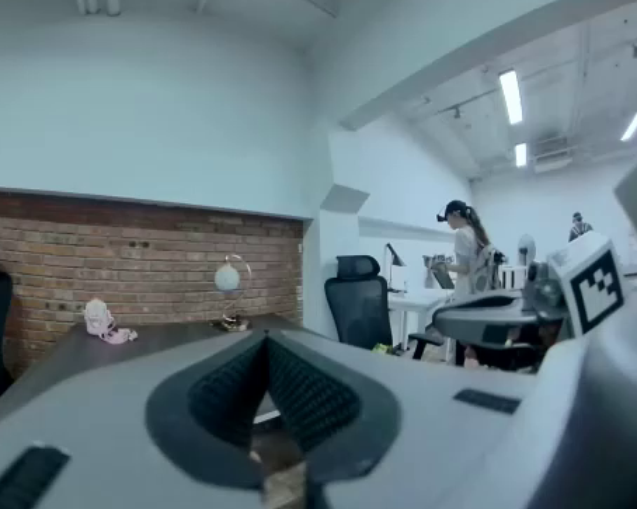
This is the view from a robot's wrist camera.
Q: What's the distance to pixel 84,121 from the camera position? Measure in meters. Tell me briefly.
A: The depth is 0.52m.
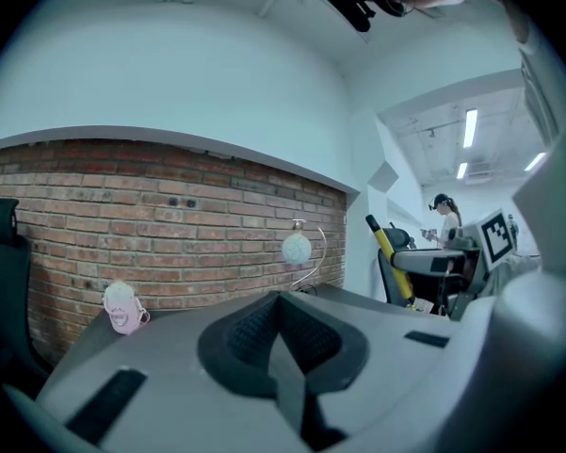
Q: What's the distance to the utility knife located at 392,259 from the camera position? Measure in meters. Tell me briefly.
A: The depth is 0.18m.
